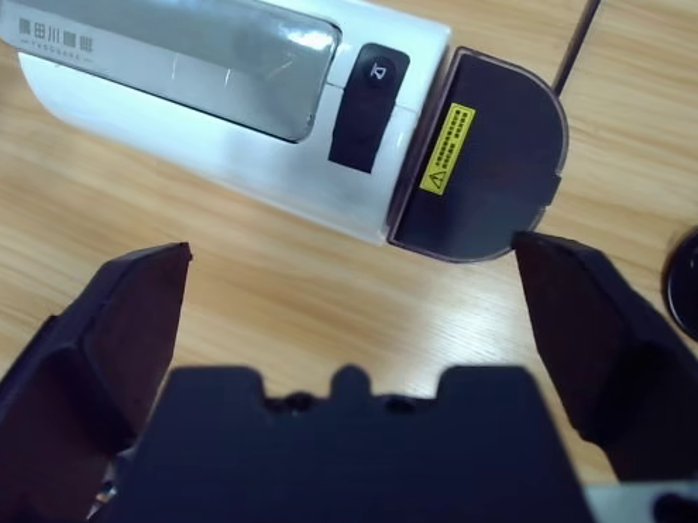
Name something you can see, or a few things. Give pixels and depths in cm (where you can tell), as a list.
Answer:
- coffee machine (267, 106): 17.5 cm
- yellow warning sticker (444, 150): 21.6 cm
- dark water tank lid (485, 171)
- black button (368, 103): 16.5 cm

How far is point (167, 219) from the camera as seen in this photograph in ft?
1.384

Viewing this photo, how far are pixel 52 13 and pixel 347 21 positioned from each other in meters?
0.130

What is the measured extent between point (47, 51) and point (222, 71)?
87 mm

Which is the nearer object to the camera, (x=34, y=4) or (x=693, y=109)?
(x=34, y=4)

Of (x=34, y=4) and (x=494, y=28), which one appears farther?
(x=494, y=28)

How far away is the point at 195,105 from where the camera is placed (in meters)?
0.182

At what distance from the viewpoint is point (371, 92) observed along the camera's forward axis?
165mm

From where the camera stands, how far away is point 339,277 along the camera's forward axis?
1.315 feet

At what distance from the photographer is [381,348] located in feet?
1.308

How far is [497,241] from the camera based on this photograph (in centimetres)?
21.6

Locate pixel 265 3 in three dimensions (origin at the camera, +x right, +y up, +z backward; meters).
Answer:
(-0.035, 0.109, -0.178)

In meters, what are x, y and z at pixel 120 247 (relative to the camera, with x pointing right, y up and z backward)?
(-0.235, 0.014, -0.431)

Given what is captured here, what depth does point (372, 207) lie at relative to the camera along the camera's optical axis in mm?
186

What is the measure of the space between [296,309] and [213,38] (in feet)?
0.895

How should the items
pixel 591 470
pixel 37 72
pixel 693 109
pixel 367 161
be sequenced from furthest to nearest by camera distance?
pixel 591 470 → pixel 693 109 → pixel 37 72 → pixel 367 161

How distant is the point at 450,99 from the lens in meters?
0.214

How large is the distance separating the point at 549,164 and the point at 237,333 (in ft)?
1.054
